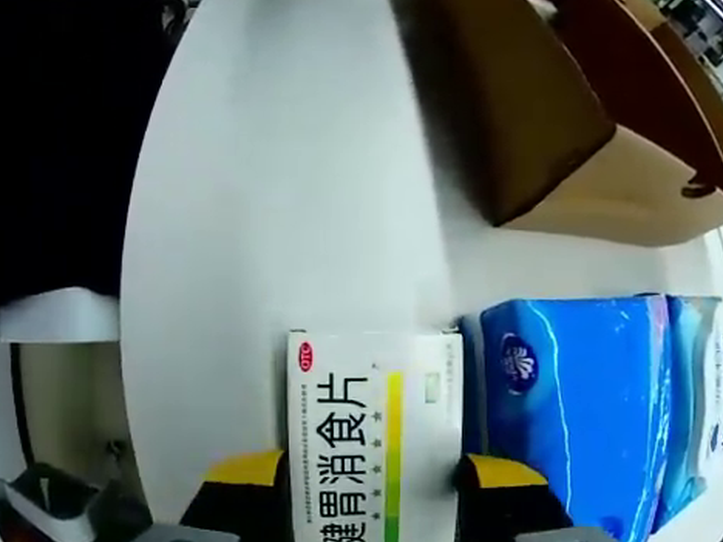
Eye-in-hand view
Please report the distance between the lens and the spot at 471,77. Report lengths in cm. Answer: 17.4 cm
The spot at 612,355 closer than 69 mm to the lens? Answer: no
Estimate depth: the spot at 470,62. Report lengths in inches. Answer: 6.7 in
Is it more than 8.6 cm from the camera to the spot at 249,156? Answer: yes
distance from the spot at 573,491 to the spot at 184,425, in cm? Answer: 16.6 cm
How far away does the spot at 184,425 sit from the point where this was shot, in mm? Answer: 122 mm
